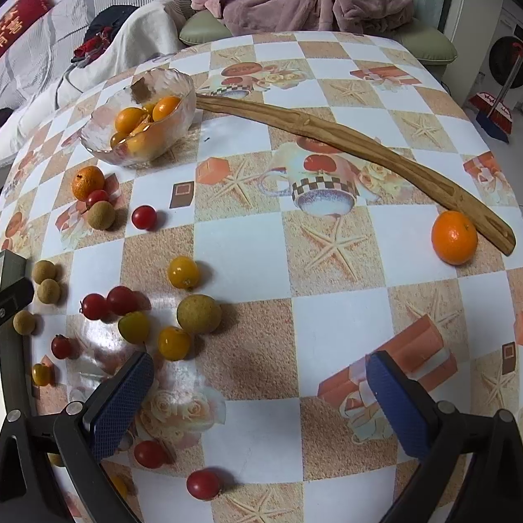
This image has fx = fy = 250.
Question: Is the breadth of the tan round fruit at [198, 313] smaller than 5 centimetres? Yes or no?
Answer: Yes

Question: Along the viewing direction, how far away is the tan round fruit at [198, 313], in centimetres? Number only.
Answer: 14.2

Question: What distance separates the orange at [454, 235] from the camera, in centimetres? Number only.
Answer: 13.2

